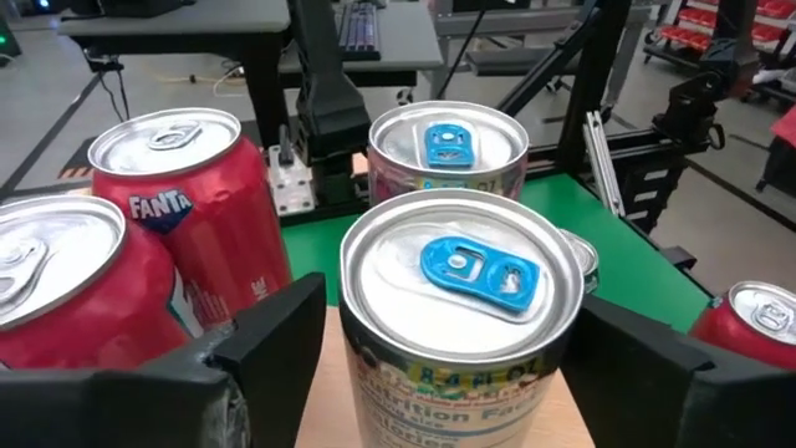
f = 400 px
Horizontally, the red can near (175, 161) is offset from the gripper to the left.
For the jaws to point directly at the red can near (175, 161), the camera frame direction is up.
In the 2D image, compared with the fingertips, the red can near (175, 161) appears higher.
